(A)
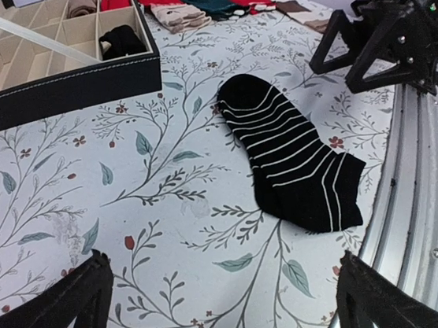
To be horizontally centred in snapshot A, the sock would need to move left.
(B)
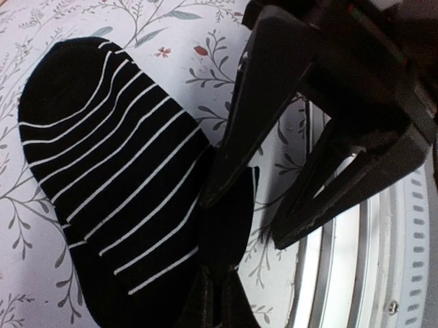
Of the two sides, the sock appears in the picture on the left.
